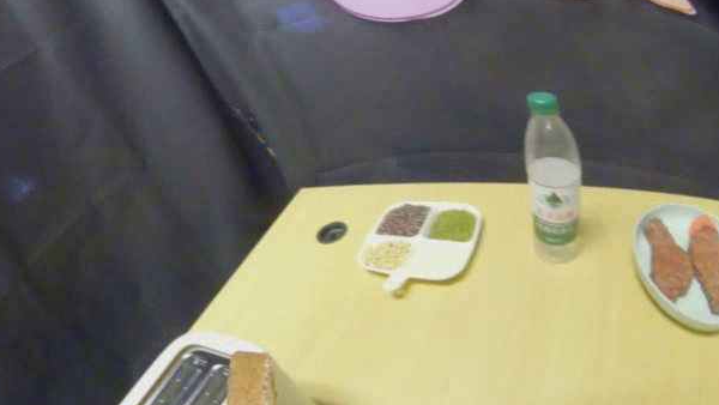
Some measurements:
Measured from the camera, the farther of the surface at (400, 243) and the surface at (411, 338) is the surface at (400, 243).
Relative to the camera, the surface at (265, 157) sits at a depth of 86.6cm.
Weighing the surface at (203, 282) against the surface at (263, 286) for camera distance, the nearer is the surface at (263, 286).
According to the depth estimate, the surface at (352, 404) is 34.8cm from the camera.
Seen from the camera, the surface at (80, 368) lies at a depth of 54.2cm.
